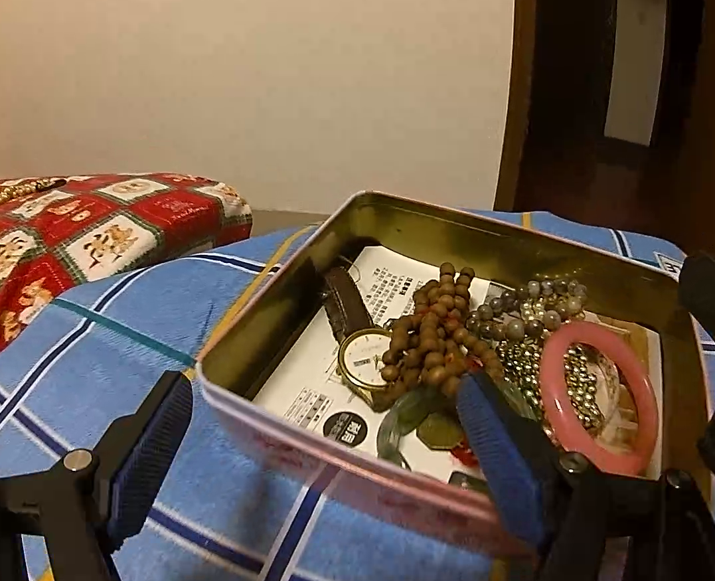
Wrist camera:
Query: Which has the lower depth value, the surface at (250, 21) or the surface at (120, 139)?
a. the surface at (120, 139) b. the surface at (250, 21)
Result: b
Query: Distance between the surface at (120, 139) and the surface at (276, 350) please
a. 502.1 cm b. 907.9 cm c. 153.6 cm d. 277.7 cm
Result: c
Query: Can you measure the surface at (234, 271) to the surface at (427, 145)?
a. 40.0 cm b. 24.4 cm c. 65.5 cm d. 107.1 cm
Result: d
